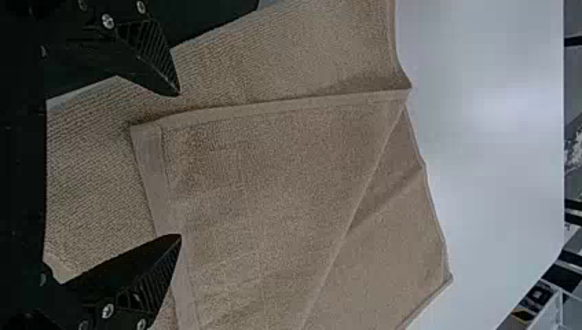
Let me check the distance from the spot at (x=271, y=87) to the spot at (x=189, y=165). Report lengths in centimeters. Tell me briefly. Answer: I'd say 9.5 cm.
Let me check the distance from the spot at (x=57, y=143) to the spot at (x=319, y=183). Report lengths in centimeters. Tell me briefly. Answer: I'd say 20.6 cm.
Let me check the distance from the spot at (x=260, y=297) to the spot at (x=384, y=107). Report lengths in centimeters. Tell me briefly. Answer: I'd say 22.2 cm.
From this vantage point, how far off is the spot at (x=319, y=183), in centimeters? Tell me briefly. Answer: About 28.9 cm.
